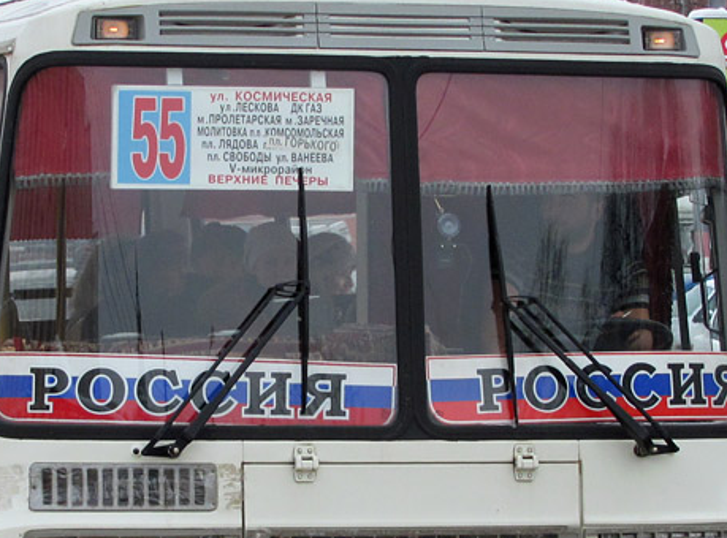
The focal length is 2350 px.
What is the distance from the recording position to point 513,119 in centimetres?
631

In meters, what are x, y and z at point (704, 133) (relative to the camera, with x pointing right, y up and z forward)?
(0.93, 0.37, 6.51)

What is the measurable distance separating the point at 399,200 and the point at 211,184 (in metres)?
0.50

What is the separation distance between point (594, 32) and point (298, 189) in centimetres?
97

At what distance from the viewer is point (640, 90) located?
6455mm

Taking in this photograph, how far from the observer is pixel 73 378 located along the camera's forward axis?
19.4 ft

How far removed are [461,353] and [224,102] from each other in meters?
0.90

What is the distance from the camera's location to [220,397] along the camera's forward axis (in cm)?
588

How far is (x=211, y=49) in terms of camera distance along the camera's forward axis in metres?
6.14

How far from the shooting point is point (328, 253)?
609cm

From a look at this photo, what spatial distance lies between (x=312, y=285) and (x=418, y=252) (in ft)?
0.98

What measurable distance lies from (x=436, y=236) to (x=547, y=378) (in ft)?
1.55

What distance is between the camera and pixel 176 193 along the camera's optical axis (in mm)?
6025

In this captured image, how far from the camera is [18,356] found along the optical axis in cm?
594

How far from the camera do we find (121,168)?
6.02 m

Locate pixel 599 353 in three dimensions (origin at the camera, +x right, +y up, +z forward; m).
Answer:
(0.62, -0.22, 6.24)

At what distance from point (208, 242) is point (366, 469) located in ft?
2.33

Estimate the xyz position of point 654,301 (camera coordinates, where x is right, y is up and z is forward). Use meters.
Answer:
(0.78, -0.09, 6.37)
